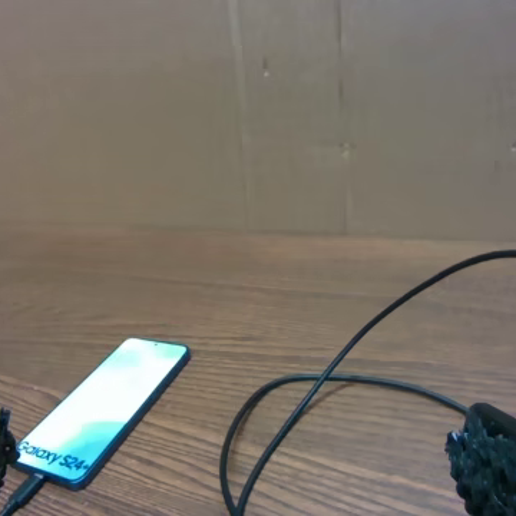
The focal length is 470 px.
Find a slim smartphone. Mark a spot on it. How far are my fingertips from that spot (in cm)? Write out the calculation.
Where the fingertips would meet: at (237, 426), depth ≈ 9.5 cm
Slim smartphone: at (78, 436), depth ≈ 35.0 cm
Forward = object depth - fingertip depth = 35.0 - 9.5 = 25.5 cm
Right of the fingertips ≈ -12.1 cm
Down from the fingertips ≈ 10.2 cm
Distance = √(forward² + right² + down²) = √(25.5² + (-12.1)² + 10.2²) = 30.0 cm
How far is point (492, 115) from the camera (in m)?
0.518
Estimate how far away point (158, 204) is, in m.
0.767
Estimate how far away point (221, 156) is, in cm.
68.3
